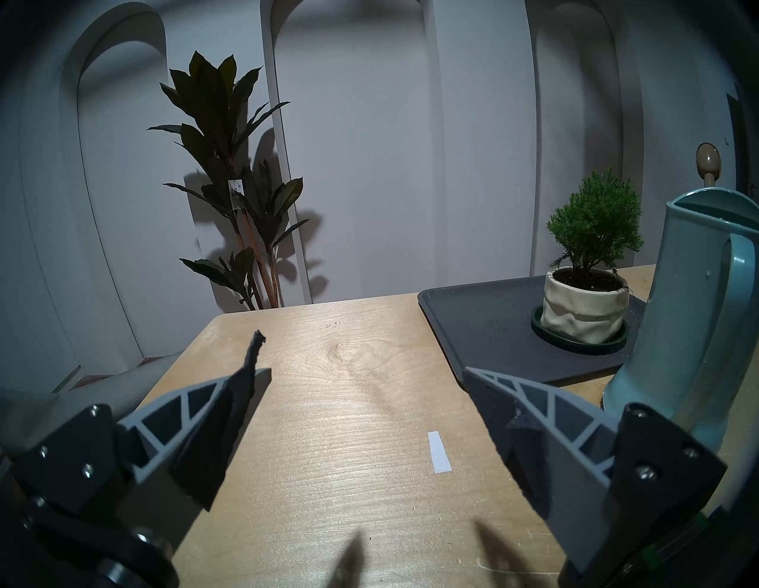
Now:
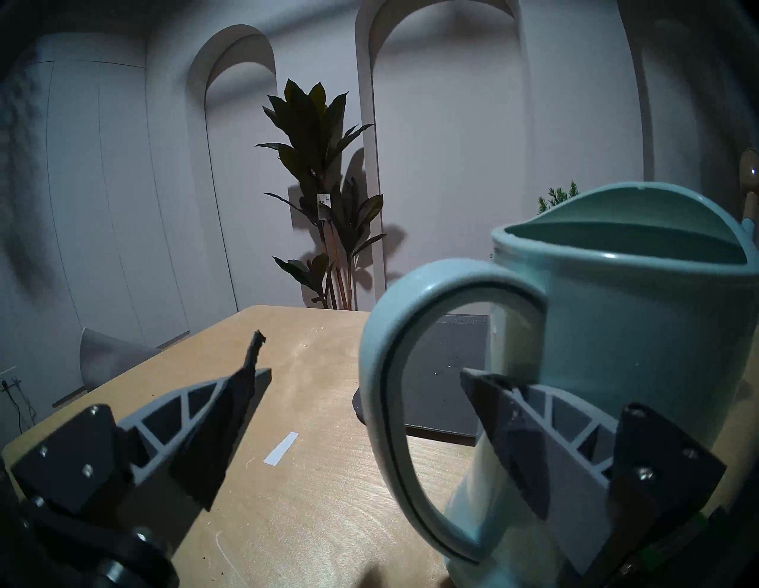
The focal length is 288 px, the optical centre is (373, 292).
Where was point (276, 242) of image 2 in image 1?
[174, 241]
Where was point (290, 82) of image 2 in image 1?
[196, 55]
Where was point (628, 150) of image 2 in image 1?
[524, 130]
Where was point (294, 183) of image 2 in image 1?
[195, 170]
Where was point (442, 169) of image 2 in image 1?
[354, 151]
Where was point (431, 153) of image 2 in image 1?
[342, 134]
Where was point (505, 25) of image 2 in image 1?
[411, 10]
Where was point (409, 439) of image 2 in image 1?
hidden
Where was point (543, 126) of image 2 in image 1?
[452, 110]
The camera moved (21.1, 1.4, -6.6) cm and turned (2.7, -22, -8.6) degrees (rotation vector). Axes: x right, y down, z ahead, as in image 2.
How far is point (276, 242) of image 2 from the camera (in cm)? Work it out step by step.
Same point in image 1: (174, 241)
Lens distortion: too large to triangulate
Estimated depth ≈ 201.0 cm
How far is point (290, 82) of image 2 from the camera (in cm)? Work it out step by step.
Same point in image 1: (196, 55)
Lens distortion: too large to triangulate
Estimated depth ≈ 109.1 cm
